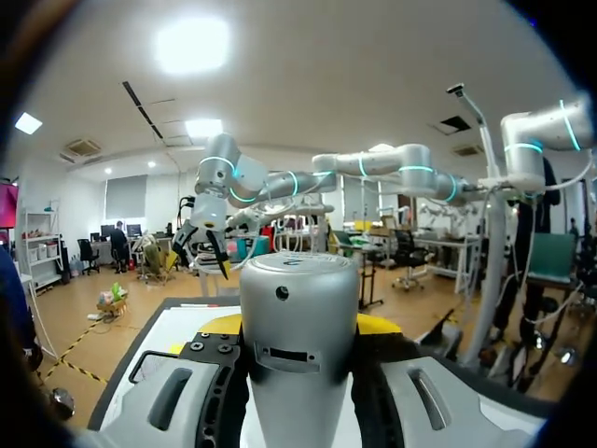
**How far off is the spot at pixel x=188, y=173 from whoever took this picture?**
425 cm.

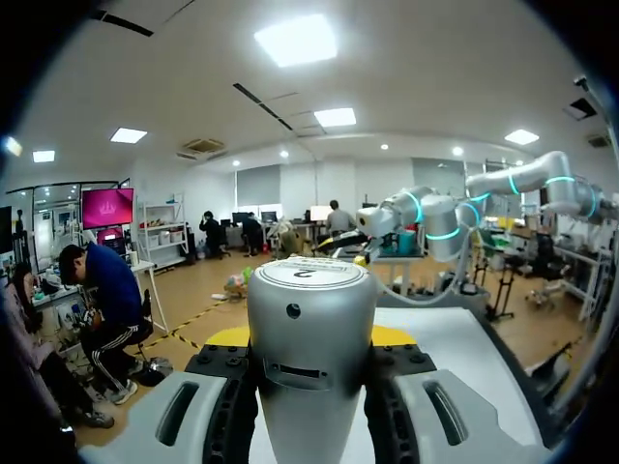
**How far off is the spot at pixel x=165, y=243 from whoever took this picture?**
369 cm.

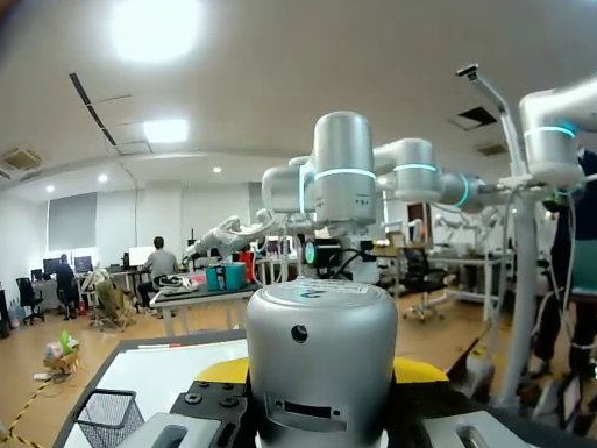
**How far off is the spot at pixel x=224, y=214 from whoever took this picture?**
496 cm.

